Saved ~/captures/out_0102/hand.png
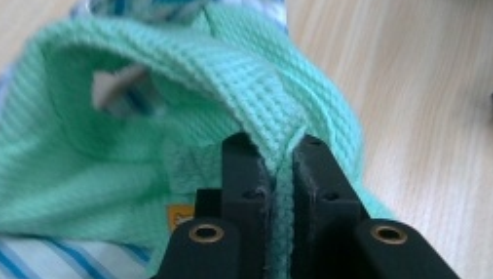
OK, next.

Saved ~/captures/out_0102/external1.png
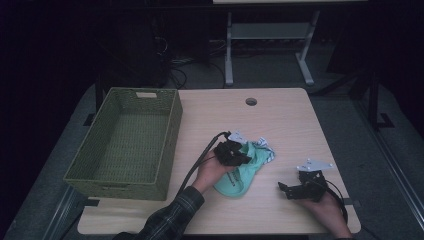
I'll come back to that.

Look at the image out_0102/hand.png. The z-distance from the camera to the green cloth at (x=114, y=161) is 12.7cm.
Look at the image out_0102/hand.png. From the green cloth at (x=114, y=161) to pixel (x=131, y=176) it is 1.0cm.
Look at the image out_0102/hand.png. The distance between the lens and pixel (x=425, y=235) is 15.3cm.
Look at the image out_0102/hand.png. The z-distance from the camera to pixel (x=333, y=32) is 19.6cm.
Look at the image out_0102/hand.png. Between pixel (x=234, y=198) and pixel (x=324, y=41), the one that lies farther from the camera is pixel (x=324, y=41).
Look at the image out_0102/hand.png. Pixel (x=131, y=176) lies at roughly 12.1cm from the camera.
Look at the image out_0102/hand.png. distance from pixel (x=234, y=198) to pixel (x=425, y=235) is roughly 10.2cm
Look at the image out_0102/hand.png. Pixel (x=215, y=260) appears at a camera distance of 6.4cm.
